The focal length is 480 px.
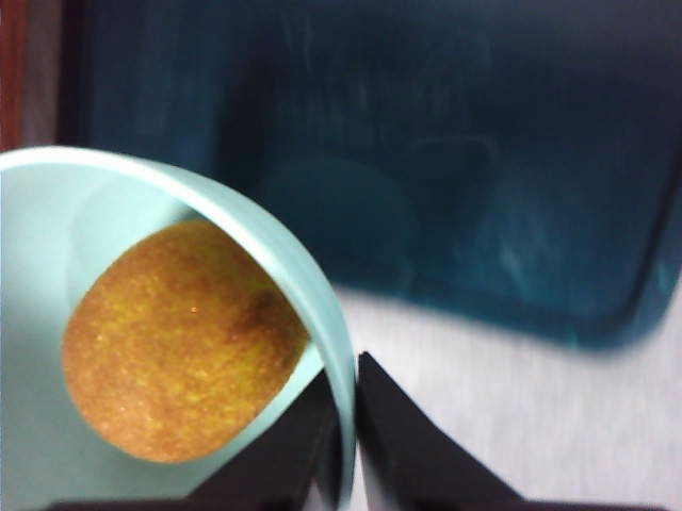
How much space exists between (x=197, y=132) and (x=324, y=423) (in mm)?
159

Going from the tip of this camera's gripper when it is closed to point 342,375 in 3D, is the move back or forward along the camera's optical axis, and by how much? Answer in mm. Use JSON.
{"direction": "back", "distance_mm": 32}

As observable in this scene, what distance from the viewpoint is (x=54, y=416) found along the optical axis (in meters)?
0.14

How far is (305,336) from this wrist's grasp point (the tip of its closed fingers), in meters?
0.02

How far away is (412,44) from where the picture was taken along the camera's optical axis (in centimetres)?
18.6

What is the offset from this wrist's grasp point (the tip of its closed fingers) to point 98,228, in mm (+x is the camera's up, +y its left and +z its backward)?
(37, 72, -13)

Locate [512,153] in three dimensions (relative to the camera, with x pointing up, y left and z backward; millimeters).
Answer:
(39, -63, -187)

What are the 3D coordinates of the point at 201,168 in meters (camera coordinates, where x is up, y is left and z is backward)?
(0.038, 0.065, -0.212)

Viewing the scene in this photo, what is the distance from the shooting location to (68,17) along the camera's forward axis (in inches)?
8.22

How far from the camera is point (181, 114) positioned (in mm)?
208

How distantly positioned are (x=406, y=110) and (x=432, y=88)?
0.01m

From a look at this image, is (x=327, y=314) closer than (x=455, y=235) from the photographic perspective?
Yes

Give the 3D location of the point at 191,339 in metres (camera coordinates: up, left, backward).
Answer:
(-0.020, 0.037, -0.114)

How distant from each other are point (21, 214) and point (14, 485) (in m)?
0.07

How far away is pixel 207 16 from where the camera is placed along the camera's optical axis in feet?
0.65

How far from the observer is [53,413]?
5.64 inches

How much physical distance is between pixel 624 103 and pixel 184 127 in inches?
6.89

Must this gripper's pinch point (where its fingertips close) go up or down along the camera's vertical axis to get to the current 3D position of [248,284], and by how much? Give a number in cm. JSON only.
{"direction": "up", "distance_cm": 2.2}

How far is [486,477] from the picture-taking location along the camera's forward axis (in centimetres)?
7.1

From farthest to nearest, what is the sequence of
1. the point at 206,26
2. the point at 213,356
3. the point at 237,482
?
the point at 206,26 > the point at 213,356 > the point at 237,482

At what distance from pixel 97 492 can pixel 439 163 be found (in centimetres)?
16.1

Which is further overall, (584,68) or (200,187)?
(584,68)

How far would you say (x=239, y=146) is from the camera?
206 mm

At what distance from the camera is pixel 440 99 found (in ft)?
0.62

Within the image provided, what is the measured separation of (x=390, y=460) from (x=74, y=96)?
21.6 centimetres

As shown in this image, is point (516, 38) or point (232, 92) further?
point (232, 92)

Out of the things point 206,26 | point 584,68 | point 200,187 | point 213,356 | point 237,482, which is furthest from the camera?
point 206,26
